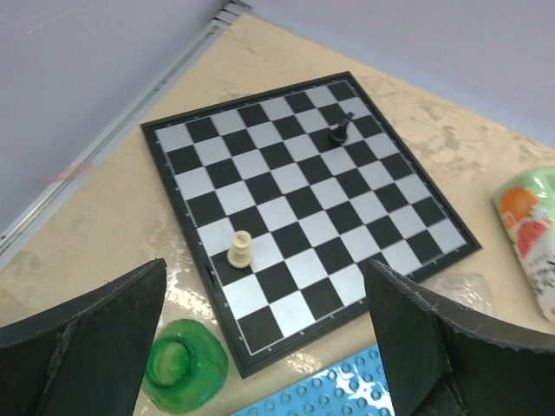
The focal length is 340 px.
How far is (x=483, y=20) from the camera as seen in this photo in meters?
0.46

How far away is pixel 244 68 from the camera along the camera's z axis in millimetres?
513

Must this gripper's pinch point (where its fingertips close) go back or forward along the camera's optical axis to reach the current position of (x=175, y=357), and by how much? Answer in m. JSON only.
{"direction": "forward", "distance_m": 0.098}

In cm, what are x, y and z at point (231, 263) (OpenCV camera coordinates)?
(-5.3, 5.4, 34.6)

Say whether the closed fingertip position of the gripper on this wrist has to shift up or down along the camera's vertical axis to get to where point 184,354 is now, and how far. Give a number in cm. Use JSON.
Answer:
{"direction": "down", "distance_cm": 8.2}

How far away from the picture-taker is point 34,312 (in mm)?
323

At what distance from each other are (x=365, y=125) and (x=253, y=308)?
29.0 cm

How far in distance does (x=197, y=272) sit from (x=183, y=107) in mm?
235

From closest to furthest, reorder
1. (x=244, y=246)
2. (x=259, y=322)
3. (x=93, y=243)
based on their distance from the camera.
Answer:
(x=244, y=246), (x=259, y=322), (x=93, y=243)

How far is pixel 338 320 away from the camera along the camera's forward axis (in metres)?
0.34

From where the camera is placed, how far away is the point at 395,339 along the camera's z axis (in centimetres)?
10.8

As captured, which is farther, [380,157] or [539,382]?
[380,157]

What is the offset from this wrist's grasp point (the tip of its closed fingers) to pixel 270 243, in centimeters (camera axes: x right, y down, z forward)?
(-0.6, 1.2, 21.9)

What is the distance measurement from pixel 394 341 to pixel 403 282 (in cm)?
2.0

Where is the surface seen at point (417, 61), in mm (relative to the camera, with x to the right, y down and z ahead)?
(220, -243, 548)

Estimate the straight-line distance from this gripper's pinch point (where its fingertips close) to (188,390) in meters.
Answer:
0.16

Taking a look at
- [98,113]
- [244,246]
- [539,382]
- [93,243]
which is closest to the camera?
[539,382]

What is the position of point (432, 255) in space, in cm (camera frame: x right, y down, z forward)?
(17.3, 5.2, 39.0)

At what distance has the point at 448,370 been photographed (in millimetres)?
75

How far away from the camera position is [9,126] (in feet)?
1.13

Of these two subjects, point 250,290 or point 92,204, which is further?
point 92,204

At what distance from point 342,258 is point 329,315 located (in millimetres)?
64

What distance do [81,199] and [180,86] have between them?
0.21 m

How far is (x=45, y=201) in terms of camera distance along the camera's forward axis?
1.300ft

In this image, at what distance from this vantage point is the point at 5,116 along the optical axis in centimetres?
33.6

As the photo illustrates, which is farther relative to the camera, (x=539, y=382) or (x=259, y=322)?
(x=259, y=322)

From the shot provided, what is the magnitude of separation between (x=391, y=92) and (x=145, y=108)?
37.3 cm
